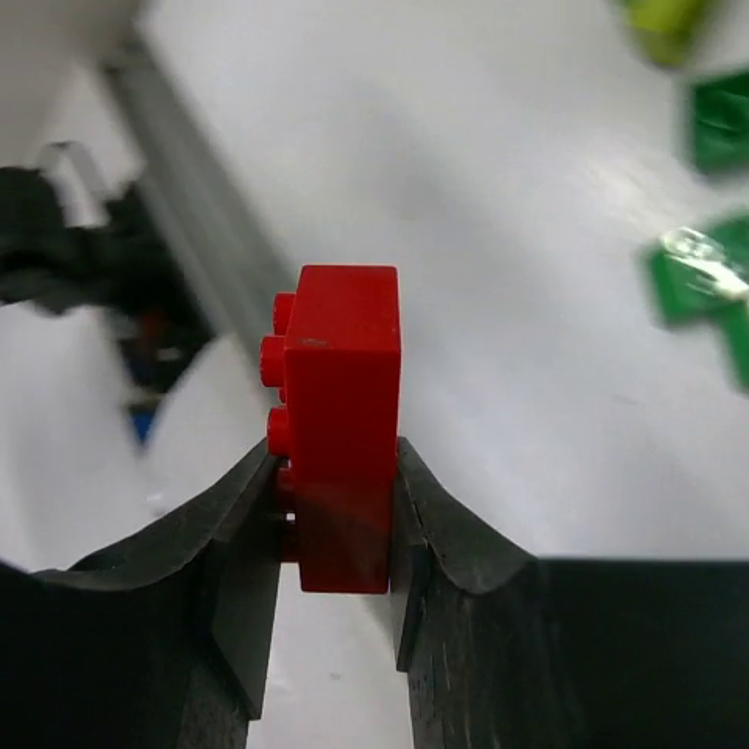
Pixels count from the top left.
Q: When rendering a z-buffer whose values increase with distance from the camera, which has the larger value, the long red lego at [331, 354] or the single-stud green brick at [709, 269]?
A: The single-stud green brick.
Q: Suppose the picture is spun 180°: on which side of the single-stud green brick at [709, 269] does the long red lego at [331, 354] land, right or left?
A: Right.
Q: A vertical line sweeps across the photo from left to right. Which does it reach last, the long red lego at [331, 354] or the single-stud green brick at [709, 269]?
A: The single-stud green brick.
